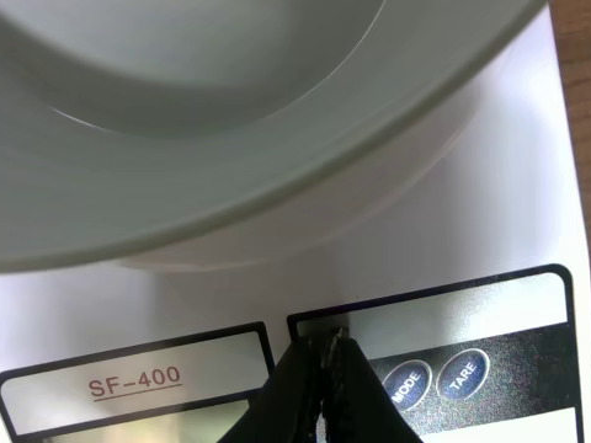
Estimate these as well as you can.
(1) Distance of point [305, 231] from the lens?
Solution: Around 9.0 cm
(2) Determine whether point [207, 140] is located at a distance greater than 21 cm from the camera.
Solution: No
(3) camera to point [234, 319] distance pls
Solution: Around 9.6 cm
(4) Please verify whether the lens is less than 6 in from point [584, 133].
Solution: Yes
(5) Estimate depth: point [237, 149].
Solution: Around 9.1 cm
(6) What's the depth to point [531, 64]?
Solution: Around 8.5 cm
